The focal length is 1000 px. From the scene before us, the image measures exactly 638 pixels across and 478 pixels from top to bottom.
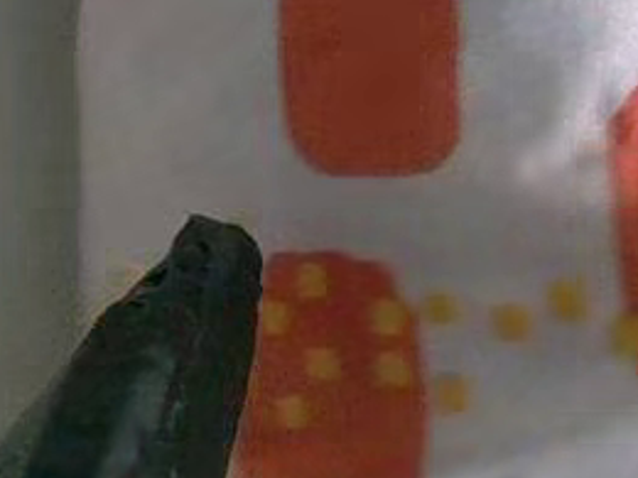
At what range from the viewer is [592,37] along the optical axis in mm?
103

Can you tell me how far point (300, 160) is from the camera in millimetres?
115

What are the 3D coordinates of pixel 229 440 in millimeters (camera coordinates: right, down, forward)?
(-8, 19, 96)

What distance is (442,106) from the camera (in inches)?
4.18

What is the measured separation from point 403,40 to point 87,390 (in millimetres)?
54

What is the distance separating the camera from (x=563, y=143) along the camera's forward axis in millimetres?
103

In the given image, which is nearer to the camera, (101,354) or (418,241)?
(101,354)

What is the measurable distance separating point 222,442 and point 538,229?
0.128ft

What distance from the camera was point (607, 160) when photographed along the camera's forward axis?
10.3cm

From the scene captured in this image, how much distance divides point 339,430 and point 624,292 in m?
0.04

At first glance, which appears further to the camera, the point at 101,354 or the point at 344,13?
the point at 344,13

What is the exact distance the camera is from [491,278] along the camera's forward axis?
10.8cm

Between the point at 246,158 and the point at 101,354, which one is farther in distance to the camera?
the point at 246,158

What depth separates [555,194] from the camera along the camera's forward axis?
10.3cm

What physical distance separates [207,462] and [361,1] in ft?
0.18

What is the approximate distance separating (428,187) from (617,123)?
0.02m

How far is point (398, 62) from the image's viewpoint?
0.357 ft

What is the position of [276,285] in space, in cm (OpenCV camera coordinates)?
(-0.5, 0.5, 11.9)

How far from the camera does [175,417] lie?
0.08m

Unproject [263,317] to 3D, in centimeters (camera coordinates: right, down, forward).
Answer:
(-0.6, 0.9, 11.6)
